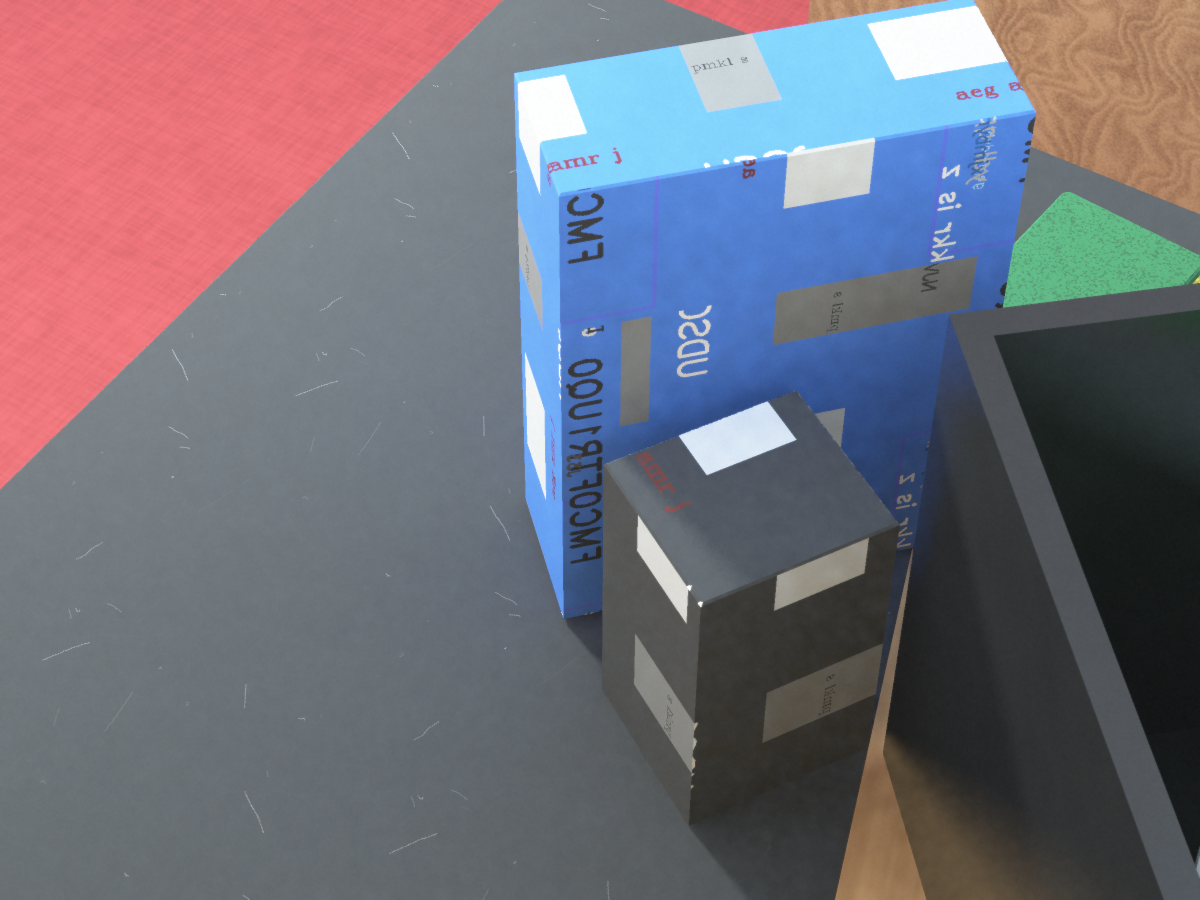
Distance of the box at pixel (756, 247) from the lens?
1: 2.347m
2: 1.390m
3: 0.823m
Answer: 3
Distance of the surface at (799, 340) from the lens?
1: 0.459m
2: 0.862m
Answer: 2
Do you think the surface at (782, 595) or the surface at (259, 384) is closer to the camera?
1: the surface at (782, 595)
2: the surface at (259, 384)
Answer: 1
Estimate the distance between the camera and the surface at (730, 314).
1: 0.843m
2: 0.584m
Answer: 1
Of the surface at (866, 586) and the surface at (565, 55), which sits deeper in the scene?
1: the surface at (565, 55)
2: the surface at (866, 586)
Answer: 1
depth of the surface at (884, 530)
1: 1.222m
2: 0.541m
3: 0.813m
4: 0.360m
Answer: 3
